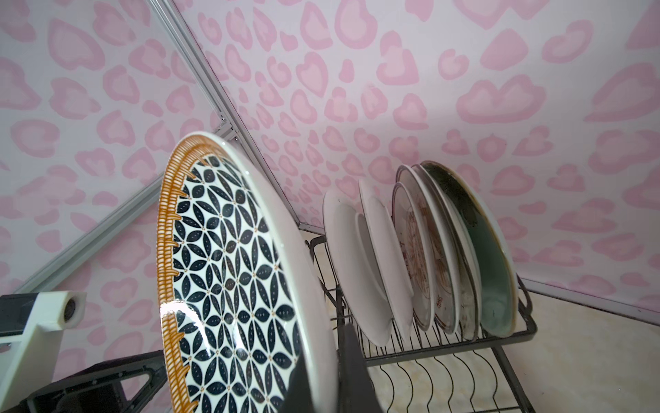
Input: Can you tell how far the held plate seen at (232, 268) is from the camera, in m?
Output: Roughly 0.169 meters.
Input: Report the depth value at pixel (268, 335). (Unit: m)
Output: Roughly 0.145 meters.
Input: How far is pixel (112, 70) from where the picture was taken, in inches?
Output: Roughly 17.8 inches.
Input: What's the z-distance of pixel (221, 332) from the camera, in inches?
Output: Roughly 7.0 inches.
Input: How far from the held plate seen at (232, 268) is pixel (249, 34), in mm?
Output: Roughly 472 millimeters.
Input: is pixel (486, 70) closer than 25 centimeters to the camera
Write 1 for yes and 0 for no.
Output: 0
